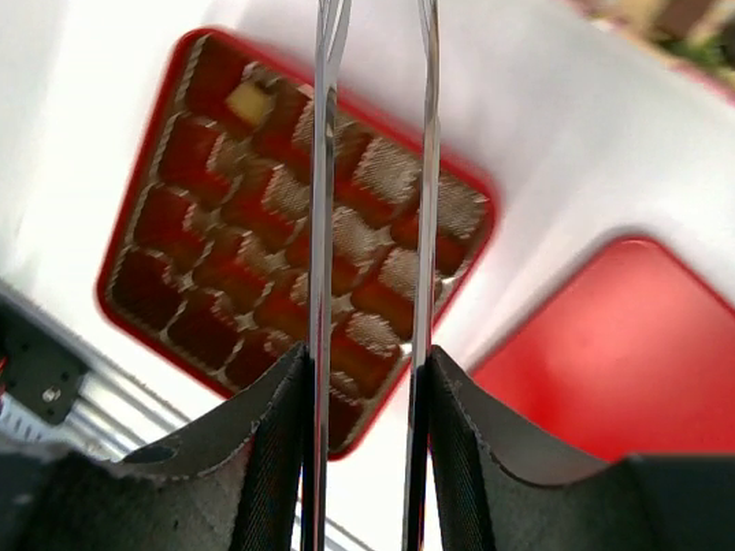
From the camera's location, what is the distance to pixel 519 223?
29.7cm

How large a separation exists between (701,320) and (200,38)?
0.295m

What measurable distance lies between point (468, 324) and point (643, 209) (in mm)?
114

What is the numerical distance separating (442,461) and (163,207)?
0.251m

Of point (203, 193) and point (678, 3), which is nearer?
point (678, 3)

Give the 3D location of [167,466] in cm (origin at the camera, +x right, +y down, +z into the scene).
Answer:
(-2.6, 2.5, 7.0)

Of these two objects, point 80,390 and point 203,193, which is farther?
point 80,390

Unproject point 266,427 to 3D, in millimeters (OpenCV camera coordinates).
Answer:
(-17, 26, 91)

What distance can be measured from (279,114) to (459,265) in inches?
4.81

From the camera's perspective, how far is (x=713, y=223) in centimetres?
26.9

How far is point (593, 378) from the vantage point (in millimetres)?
304

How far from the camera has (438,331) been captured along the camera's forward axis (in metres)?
0.325

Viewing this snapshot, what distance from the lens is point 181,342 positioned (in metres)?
0.325

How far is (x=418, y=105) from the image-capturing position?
29.6cm

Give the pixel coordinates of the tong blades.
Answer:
(326, 168)

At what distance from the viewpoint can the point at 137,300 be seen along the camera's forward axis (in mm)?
334

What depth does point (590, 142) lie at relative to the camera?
27.6 centimetres

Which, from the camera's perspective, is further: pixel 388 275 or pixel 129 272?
pixel 129 272
